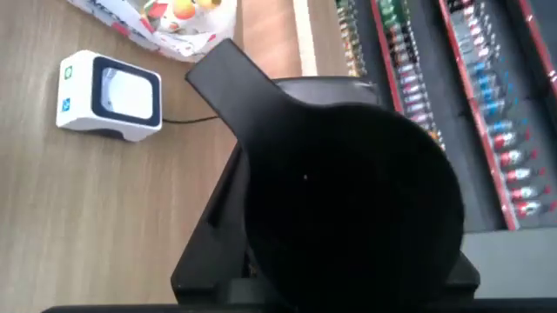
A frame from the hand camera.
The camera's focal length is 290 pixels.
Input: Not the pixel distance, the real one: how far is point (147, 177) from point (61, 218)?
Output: They're about 134 millimetres apart.
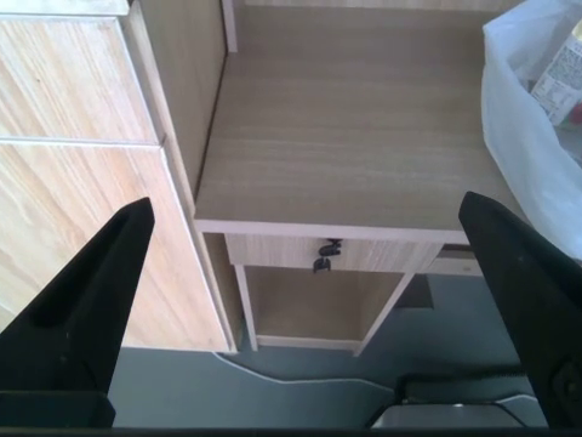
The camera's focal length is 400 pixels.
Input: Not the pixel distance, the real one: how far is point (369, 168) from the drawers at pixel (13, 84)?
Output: They're about 390 millimetres apart.
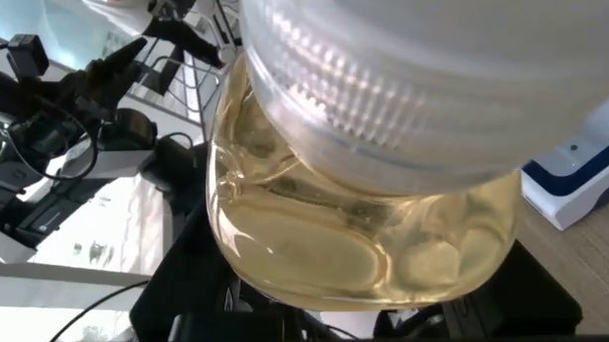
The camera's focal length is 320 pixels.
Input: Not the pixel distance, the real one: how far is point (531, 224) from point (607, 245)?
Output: They're about 54 millimetres apart.
